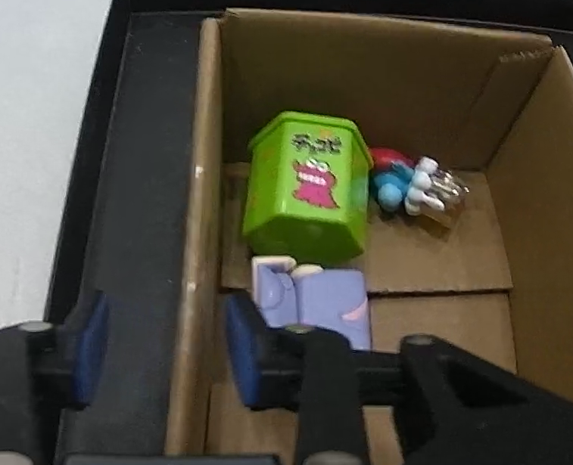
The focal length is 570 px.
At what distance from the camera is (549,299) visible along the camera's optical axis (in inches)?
8.67

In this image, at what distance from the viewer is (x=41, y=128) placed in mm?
296

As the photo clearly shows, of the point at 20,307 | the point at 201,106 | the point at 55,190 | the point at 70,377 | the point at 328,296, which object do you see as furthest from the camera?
the point at 55,190

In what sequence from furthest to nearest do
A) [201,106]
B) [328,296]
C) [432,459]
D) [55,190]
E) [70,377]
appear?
[55,190], [328,296], [201,106], [70,377], [432,459]

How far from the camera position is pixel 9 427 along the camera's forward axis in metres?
0.07

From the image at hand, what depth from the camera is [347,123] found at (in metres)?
0.23

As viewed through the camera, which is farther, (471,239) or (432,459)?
(471,239)

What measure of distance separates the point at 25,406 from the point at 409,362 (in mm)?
62

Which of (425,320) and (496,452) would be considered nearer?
(496,452)

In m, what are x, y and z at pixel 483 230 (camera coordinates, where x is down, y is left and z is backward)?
(0.001, -0.099, -0.270)

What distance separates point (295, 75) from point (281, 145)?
0.03 metres

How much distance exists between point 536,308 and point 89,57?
29.0 centimetres

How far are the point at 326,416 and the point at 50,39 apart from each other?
0.34 m

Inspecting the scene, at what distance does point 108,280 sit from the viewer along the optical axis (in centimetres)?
25.1

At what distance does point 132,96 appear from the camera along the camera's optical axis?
0.991 ft

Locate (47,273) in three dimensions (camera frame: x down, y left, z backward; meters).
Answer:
(0.022, 0.114, -0.254)

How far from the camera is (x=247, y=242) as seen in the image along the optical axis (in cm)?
23.0

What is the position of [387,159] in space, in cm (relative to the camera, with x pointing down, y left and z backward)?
(-3.2, -4.7, -25.3)

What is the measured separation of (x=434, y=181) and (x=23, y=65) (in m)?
0.26

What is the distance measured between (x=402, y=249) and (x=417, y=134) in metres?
0.05

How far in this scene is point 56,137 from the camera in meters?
0.29

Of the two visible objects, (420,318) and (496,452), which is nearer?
(496,452)

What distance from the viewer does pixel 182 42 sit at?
0.33 m
